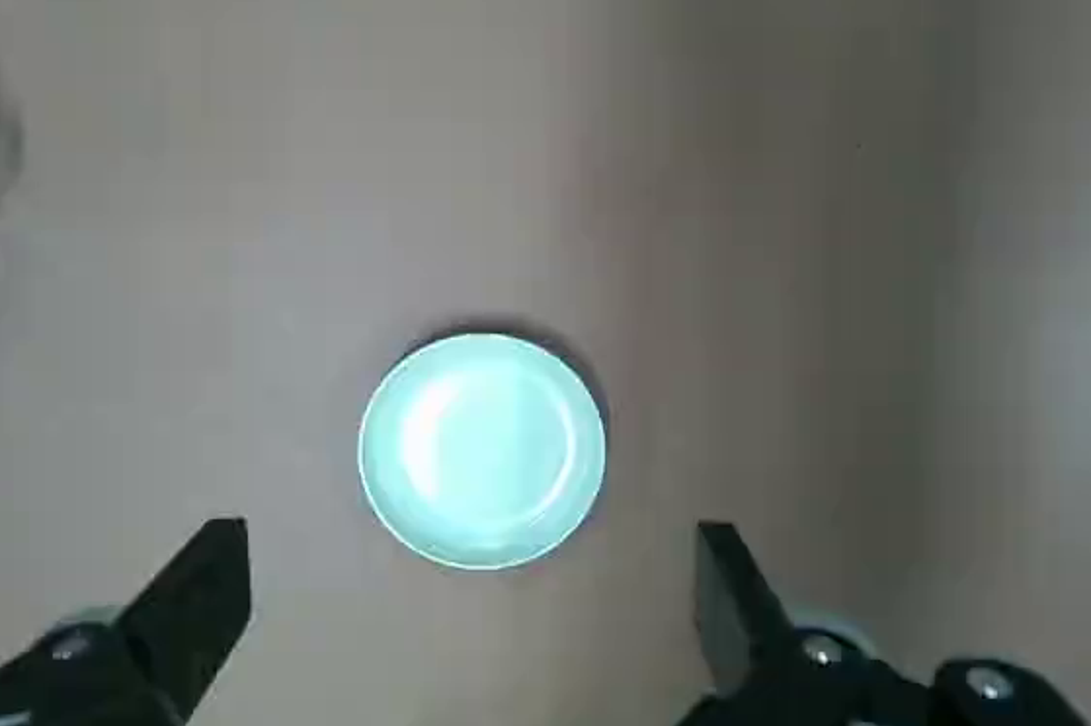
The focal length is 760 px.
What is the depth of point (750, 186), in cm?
61.2
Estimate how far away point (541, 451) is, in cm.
63.4
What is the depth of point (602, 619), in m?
0.658
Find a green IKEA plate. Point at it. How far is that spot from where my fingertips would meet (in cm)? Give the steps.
Where the fingertips would meet: pixel (476, 533), depth ~ 15.6 cm
Green IKEA plate: pixel (481, 447), depth ~ 63.4 cm
Ahead = object depth - fingertip depth = 63.4 - 15.6 = 47.8 cm
Right of the fingertips ~ -2.1 cm
Down from the fingertips ~ 8.3 cm
Total distance = sqrt(ahead**2 + right**2 + down**2) = sqrt(47.8**2 + (-2.1)**2 + 8.3**2) = 48.6 cm
